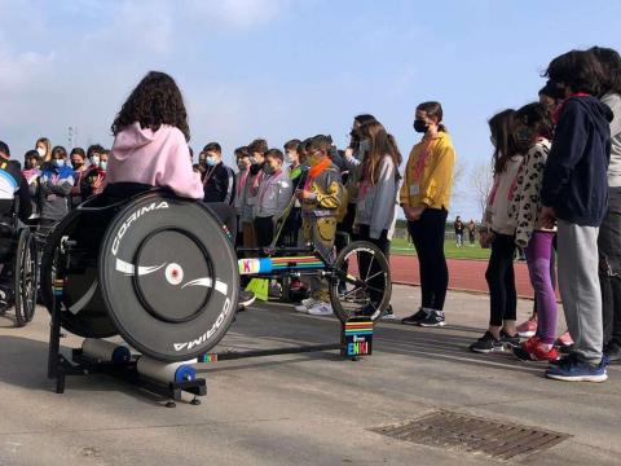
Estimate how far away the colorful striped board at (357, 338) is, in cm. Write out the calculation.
Opposite edges: (356, 317), (356, 358)
Actual size ≈ 28.5 cm
Size in pixels = 358 − 317 = 41 px
Focal length ≈ 780 px
Depth = focal length × actual size / size in pixels = 780 × 28.5 / 41 = 542.2 cm
